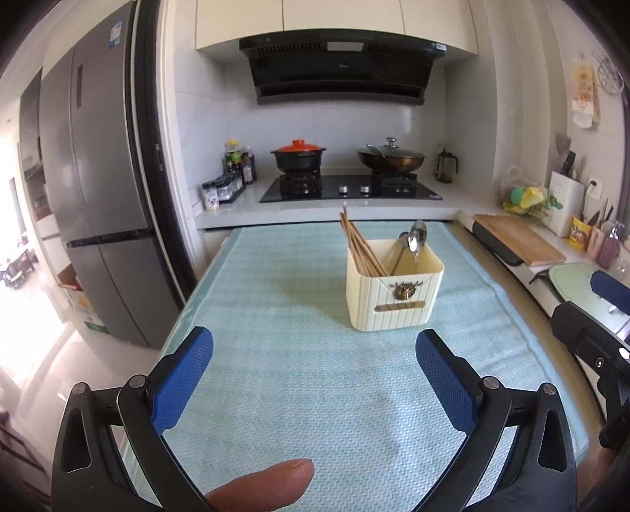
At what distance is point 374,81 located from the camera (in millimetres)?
916

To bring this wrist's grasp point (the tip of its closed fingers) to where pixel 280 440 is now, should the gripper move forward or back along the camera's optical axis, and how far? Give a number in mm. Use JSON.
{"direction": "forward", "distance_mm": 130}

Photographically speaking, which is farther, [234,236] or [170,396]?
[234,236]

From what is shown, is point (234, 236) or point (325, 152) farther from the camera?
point (325, 152)

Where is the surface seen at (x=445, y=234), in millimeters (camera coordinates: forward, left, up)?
(742, -454, 92)

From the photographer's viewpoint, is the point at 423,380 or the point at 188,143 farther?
the point at 188,143

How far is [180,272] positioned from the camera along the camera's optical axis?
0.89 meters

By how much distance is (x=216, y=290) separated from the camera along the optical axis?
1.816 feet

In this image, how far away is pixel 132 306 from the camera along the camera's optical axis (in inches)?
40.43

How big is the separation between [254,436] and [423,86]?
144.1 centimetres

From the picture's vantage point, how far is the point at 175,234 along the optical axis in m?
0.80

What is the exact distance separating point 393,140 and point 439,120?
18.95 inches

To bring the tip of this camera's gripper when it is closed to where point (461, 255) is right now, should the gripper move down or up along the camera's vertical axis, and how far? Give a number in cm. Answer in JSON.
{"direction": "up", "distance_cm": 5.0}

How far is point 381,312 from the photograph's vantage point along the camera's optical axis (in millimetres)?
400

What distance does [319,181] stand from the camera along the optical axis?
1.04m

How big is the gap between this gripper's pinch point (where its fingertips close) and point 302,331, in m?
0.32

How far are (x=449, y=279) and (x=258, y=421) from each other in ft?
1.70

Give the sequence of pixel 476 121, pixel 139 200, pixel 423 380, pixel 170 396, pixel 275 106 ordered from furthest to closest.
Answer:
pixel 275 106, pixel 476 121, pixel 139 200, pixel 423 380, pixel 170 396

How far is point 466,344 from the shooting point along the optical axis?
37.0cm

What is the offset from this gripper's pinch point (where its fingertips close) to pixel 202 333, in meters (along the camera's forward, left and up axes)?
(-0.032, 0.050, 0.002)

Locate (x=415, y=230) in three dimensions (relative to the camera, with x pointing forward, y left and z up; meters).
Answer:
(0.429, -0.195, 0.057)

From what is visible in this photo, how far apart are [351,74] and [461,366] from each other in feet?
4.07

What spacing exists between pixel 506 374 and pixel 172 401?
476mm

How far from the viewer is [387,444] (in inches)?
9.56

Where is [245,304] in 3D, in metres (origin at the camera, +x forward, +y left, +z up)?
(0.508, 0.145, -0.094)

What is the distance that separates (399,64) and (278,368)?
127.8 centimetres

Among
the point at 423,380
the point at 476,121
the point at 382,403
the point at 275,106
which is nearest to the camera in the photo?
the point at 382,403
